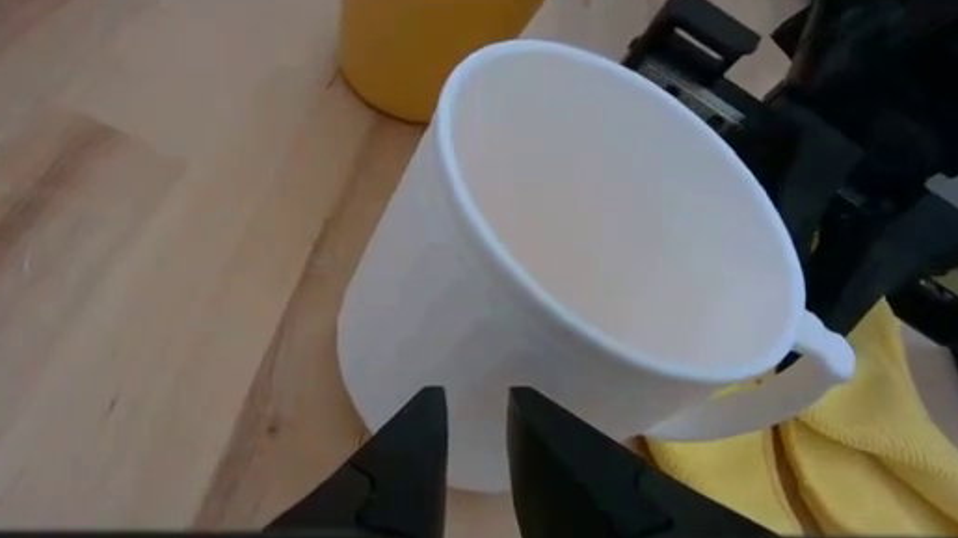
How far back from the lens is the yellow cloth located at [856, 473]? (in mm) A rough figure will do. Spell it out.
two hundred twenty-three millimetres

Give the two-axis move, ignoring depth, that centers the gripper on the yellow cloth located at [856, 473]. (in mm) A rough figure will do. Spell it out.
right one hundred fifty millimetres / down seventy-seven millimetres

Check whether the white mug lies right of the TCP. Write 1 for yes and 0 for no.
1

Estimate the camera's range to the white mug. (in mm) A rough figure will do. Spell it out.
one hundred seventy-four millimetres

